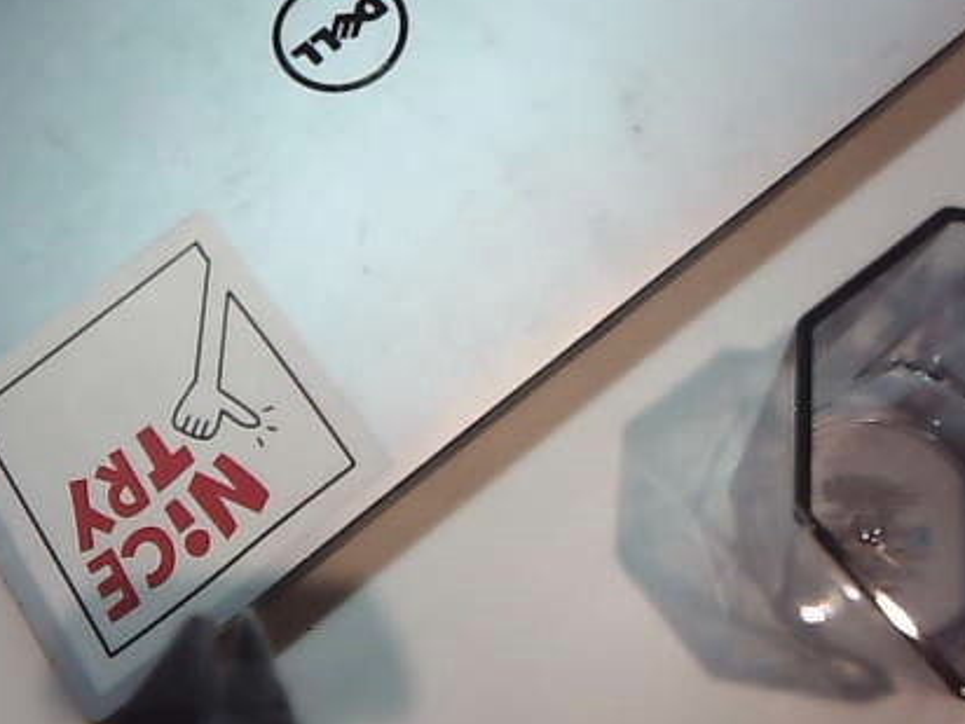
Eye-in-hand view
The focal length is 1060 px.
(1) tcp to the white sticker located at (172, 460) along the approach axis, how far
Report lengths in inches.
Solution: 5.8 in
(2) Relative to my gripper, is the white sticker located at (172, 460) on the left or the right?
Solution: left
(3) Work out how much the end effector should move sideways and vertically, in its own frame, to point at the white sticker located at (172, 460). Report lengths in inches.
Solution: 1.3 in to the left, 4.2 in down
